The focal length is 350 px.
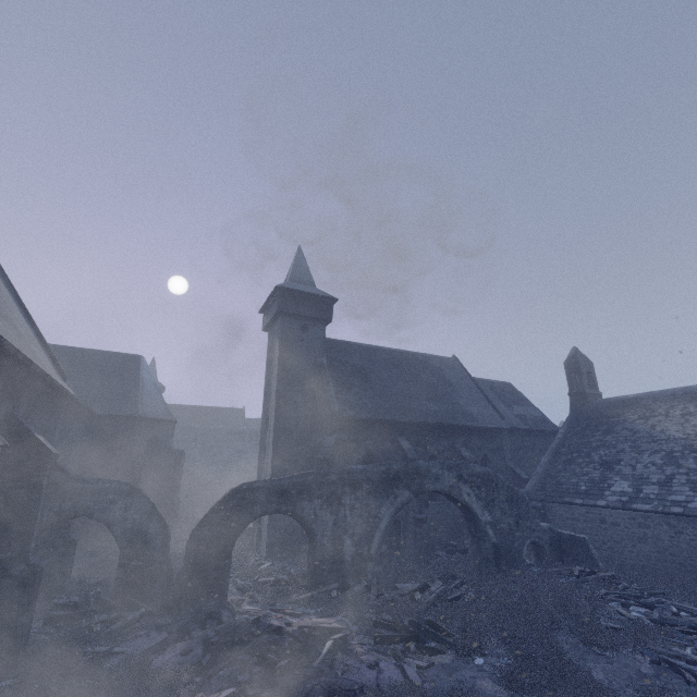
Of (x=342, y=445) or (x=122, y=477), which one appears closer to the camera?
(x=342, y=445)

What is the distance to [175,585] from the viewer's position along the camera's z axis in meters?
11.1

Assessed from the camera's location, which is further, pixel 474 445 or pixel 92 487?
pixel 474 445

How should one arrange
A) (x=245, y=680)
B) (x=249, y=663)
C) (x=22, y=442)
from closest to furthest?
(x=245, y=680), (x=249, y=663), (x=22, y=442)

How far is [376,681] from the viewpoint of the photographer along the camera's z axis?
7.62 metres

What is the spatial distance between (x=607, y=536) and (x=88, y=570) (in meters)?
23.8

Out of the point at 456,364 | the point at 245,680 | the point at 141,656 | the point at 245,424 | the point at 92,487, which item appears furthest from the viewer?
the point at 245,424

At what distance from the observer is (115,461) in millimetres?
21109

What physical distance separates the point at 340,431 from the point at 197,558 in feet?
29.3

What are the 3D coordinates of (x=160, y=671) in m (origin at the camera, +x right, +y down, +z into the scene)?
(-4.30, 7.39, 7.97)

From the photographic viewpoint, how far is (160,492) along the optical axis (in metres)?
22.7

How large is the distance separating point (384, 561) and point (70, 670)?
976 cm

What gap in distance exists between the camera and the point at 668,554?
1510 cm

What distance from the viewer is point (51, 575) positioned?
1201 cm

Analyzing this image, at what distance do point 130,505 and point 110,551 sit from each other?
8.30m

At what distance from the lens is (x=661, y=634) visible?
9.70m

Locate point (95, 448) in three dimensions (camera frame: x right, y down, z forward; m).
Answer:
(-15.04, 5.92, 20.70)

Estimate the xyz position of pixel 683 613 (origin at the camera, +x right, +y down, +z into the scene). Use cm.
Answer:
(1116, 883, 1161)

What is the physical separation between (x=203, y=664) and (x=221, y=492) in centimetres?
2989

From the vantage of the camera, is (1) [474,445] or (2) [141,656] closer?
(2) [141,656]

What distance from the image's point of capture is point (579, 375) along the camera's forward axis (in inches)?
988

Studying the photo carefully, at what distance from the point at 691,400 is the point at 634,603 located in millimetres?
13043

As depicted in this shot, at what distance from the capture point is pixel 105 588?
13.1 m
